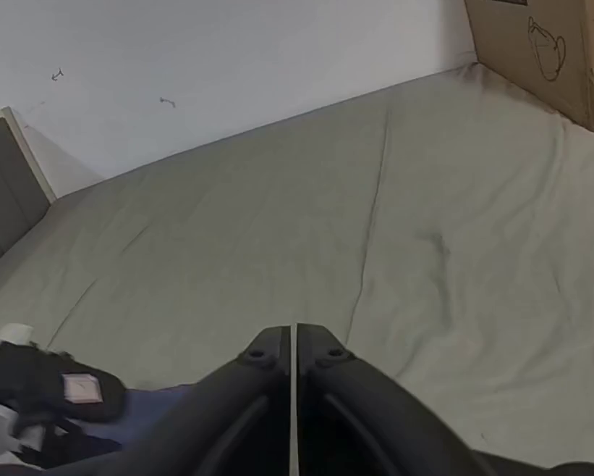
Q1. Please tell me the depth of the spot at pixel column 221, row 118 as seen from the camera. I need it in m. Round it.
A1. 1.19m

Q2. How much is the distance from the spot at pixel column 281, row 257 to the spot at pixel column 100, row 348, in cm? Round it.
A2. 29cm

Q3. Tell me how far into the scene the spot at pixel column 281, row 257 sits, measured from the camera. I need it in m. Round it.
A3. 0.58m

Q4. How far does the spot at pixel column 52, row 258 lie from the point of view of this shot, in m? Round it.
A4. 0.87m

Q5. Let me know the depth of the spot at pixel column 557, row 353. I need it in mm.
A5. 316mm

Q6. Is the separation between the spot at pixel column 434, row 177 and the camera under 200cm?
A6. Yes

